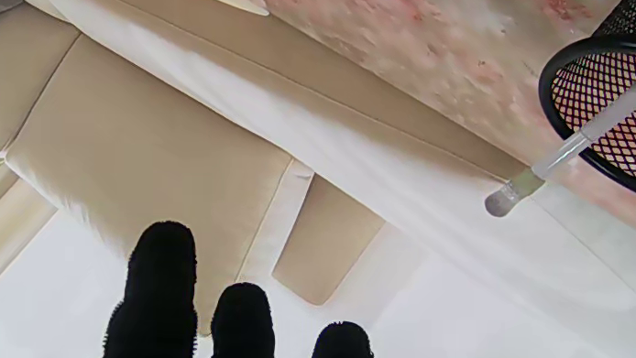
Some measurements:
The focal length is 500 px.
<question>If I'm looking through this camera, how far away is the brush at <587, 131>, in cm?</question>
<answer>22.3</answer>
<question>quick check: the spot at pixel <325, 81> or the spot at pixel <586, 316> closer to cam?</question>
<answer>spot at pixel <586, 316></answer>
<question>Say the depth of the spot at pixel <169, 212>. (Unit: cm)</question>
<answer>56.6</answer>
